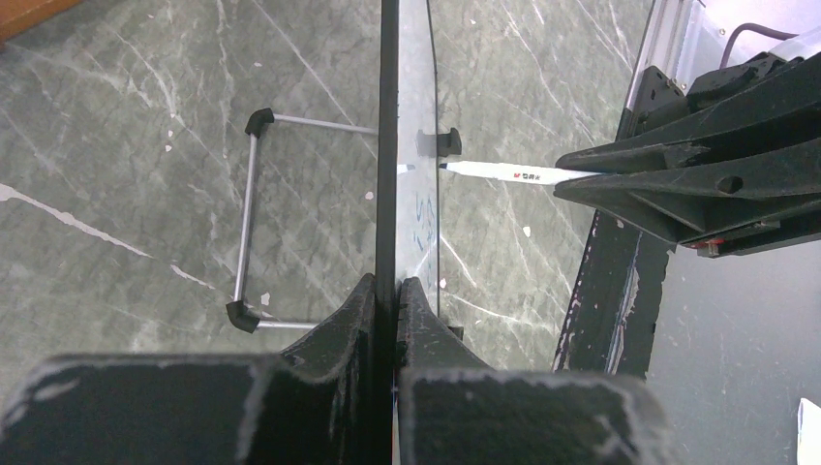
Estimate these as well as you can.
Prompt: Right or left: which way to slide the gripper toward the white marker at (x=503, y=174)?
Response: In this image, the white marker at (x=503, y=174) sits on the gripper's right.

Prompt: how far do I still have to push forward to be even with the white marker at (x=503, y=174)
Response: To be level with the white marker at (x=503, y=174), the gripper must still advance 94 millimetres.

